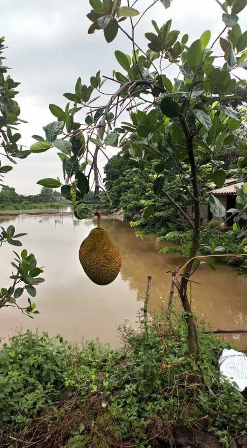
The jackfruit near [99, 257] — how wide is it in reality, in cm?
25.3 cm
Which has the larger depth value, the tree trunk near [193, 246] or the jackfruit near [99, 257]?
the tree trunk
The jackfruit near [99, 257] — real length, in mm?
363 mm
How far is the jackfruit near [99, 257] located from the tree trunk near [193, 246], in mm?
890 mm
